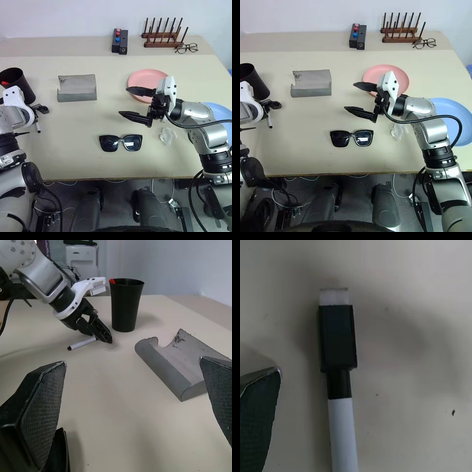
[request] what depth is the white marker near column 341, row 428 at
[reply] 0.102 m
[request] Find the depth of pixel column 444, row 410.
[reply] 0.114 m
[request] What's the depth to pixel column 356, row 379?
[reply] 0.108 m
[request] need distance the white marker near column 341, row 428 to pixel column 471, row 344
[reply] 0.066 m
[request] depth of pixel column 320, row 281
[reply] 0.109 m
